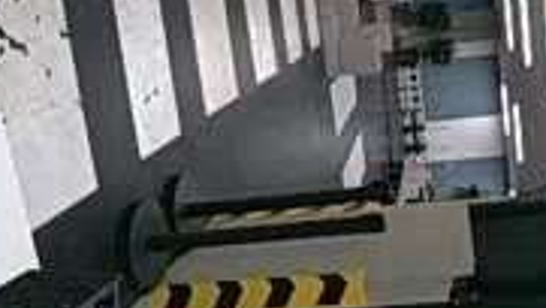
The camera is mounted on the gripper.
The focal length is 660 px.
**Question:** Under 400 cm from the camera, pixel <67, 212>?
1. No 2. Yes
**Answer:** 2. Yes

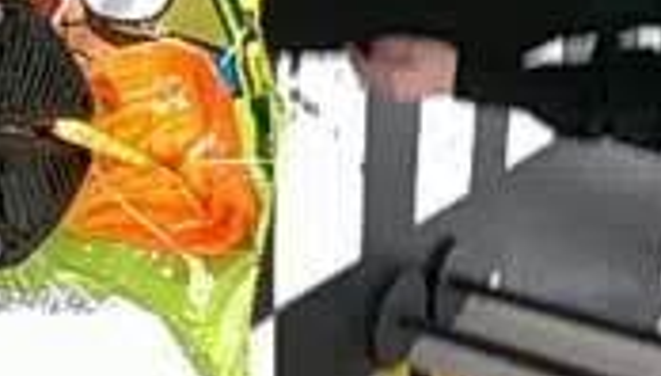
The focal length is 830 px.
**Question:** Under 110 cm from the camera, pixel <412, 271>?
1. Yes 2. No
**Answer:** 2. No

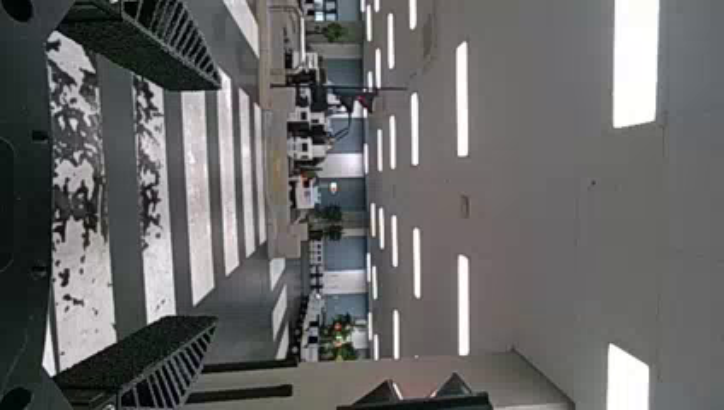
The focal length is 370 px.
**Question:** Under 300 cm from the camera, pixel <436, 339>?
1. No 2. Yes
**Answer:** 1. No

